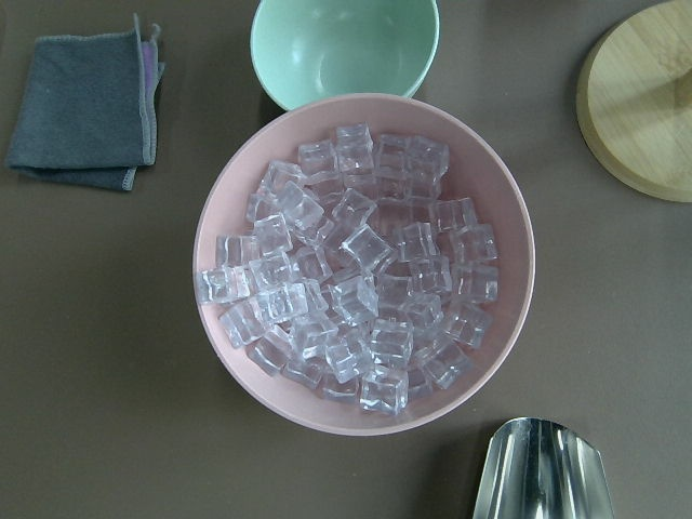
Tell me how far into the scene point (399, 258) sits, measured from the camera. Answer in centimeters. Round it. 34
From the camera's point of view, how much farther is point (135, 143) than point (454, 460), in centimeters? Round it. 6
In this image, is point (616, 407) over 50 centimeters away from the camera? no
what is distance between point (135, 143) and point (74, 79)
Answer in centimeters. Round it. 9
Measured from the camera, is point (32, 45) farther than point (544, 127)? yes
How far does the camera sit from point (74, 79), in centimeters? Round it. 44
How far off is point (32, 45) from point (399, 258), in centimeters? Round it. 40
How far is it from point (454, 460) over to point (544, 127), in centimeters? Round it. 26
